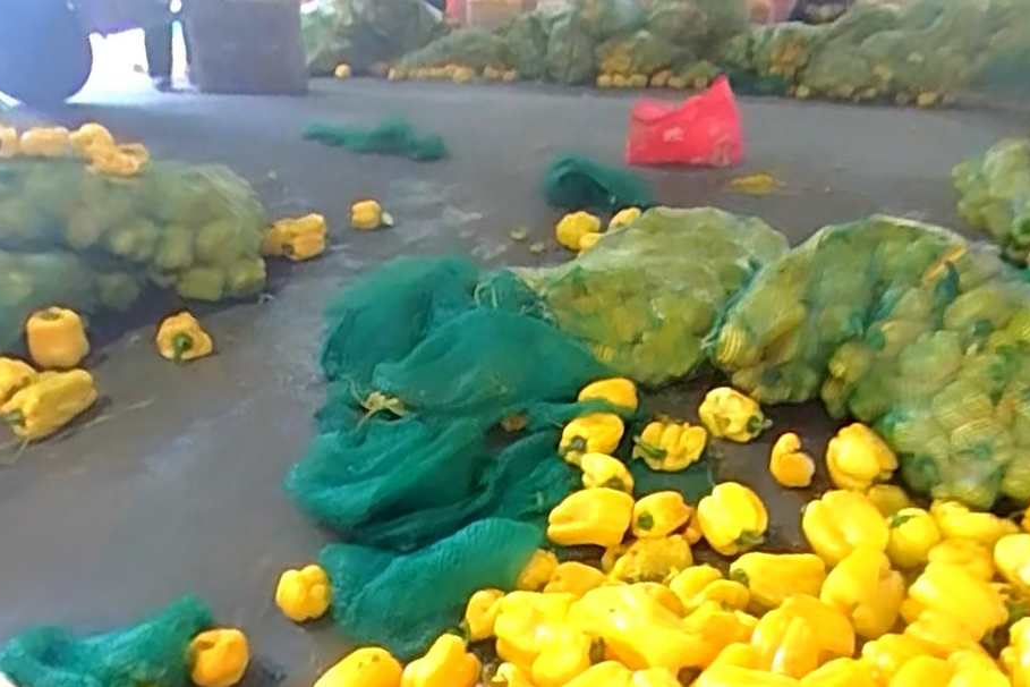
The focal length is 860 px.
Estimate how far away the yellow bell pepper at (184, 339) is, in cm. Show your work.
Edges: (155, 341), (213, 341)
Physical size ≈ 11.2 cm
Size in pixels = 213 − 155 = 58 px
Depth = focal length × physical size / size in pixels = 860 × 11.2 / 58 = 166.1 cm
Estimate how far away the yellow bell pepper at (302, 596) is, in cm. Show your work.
Edges: (303, 566), (303, 623)
Physical size ≈ 7.0 cm
Size in pixels = 623 − 566 = 57 px
Depth = focal length × physical size / size in pixels = 860 × 7.0 / 57 = 105.6 cm
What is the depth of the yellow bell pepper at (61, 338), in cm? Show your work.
Edges: (25, 338), (88, 338)
Physical size ≈ 11.7 cm
Size in pixels = 88 − 25 = 63 px
Depth = focal length × physical size / size in pixels = 860 × 11.7 / 63 = 159.7 cm
